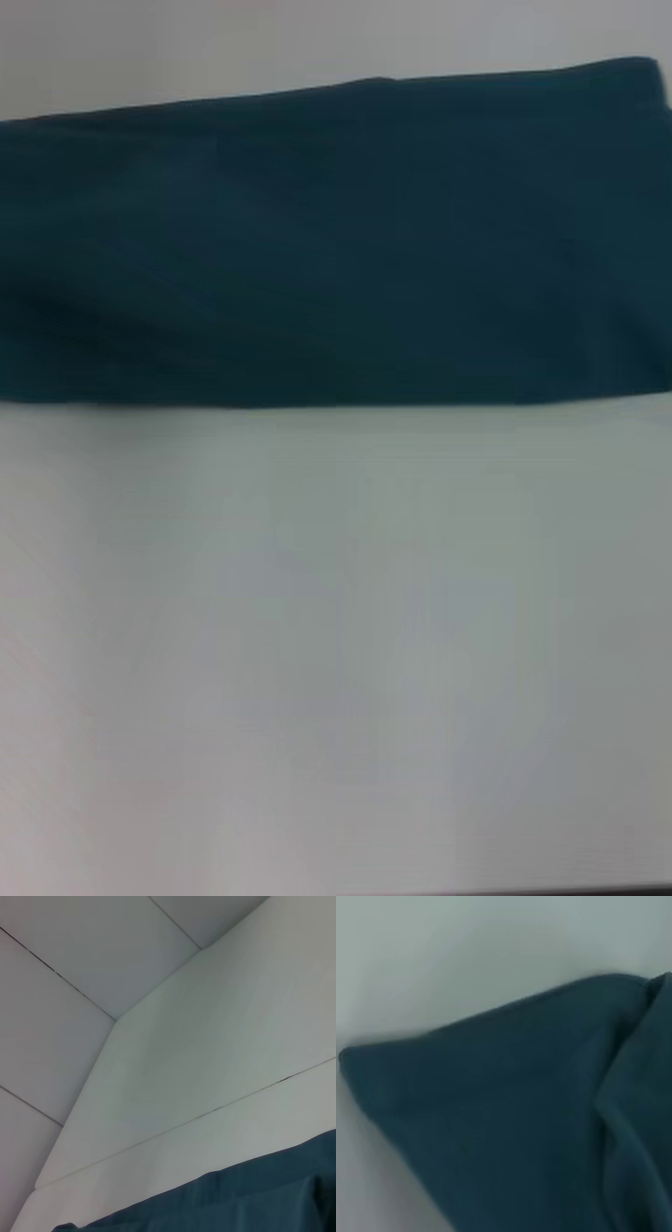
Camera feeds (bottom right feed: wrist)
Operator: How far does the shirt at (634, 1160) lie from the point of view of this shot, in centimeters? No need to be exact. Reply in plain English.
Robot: Looking through the camera, the shirt at (634, 1160) is about 27 centimeters away.
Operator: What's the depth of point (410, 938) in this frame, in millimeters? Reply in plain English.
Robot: The z-distance from the camera to point (410, 938) is 261 millimeters.
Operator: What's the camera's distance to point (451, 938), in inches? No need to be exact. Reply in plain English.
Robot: Point (451, 938) has a depth from the camera of 11 inches.
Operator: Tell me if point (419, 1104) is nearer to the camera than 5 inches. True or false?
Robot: False
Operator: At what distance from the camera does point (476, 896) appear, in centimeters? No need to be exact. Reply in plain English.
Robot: Along the camera's viewing axis, point (476, 896) is 28 centimeters out.
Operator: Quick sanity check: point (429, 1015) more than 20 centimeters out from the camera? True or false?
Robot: True
